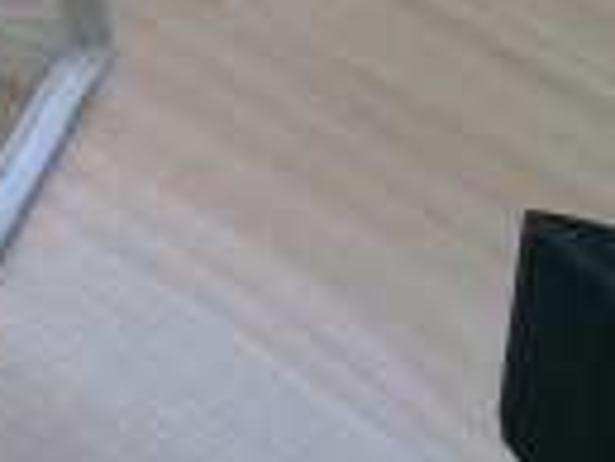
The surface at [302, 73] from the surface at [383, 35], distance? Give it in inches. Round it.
Somewhere around 1 inch.
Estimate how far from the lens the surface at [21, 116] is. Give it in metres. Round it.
Around 0.24 metres.
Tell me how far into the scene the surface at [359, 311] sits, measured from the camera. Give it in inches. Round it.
Around 10 inches.
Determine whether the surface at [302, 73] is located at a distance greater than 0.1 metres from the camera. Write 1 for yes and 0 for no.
1
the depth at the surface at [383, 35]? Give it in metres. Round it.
Depth: 0.29 metres.
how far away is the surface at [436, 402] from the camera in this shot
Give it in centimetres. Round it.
Approximately 24 centimetres.
